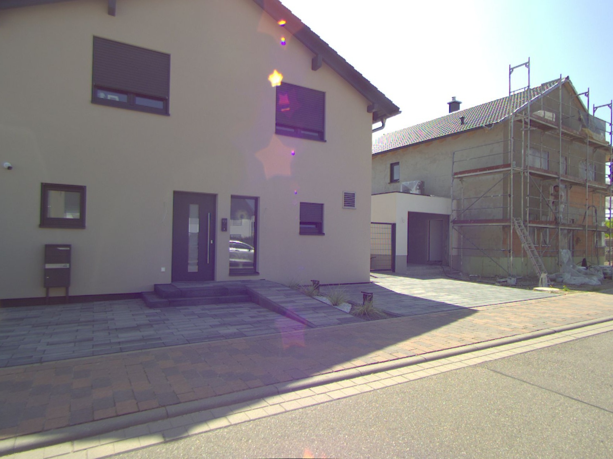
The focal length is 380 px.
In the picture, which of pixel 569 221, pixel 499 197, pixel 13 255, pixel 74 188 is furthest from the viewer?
pixel 569 221

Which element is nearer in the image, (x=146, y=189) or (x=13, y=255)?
(x=13, y=255)

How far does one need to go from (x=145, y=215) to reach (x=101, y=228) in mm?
923

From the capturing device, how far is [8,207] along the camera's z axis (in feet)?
23.7

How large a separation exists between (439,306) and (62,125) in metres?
8.39

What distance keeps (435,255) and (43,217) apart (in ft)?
53.6

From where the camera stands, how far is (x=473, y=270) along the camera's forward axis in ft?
47.0

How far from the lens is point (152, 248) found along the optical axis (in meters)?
8.55

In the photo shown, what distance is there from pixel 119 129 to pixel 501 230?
1440cm

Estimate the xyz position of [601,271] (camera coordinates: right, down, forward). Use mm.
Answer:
(11950, 1660, 15552)

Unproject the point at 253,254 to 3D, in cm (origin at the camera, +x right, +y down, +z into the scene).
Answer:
(-142, 63, 993)

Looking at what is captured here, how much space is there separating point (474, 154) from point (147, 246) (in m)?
14.1

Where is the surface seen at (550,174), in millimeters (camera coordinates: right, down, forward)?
(10310, -2218, 16214)

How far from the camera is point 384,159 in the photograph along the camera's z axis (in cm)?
2110

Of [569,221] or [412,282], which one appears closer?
[412,282]

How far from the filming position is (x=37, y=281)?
24.4ft

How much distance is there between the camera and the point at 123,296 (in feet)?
27.1

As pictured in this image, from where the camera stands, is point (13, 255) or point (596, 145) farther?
point (596, 145)

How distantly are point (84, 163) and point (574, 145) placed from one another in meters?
21.7

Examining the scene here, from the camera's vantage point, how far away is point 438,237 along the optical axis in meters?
18.9

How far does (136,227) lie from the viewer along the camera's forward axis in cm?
838

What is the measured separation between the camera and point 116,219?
816 centimetres

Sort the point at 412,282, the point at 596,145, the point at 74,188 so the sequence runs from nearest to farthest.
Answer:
the point at 74,188
the point at 412,282
the point at 596,145
